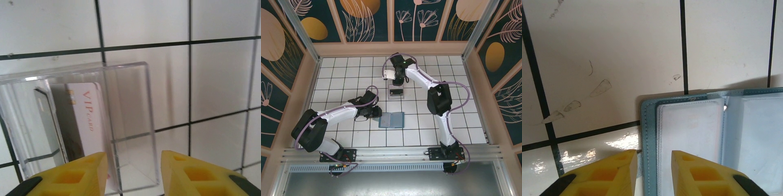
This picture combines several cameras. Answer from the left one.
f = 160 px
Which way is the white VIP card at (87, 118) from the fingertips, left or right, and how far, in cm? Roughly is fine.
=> left by 3 centimetres
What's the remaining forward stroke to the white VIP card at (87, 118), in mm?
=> approximately 34 millimetres
